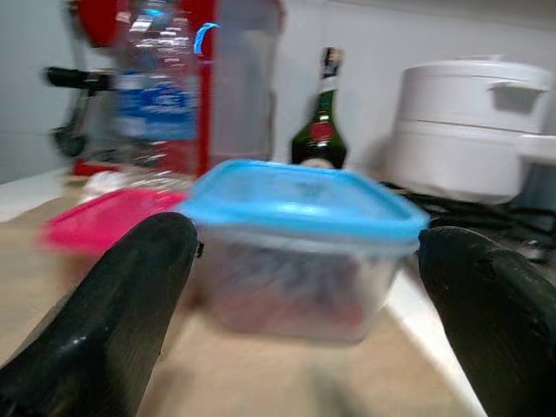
Which has more distance from the camera: pixel column 76, row 212 or pixel column 132, row 106? Reply in plain English. Looks like pixel column 132, row 106.
Is pixel column 533, row 269 or pixel column 295, row 295 the nearer one? Reply in plain English. Pixel column 533, row 269 is in front.
Point to the blue-lidded tub, then give the depth in millimeters. column 300, row 248, 167 mm
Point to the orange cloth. I don't see an orange cloth.
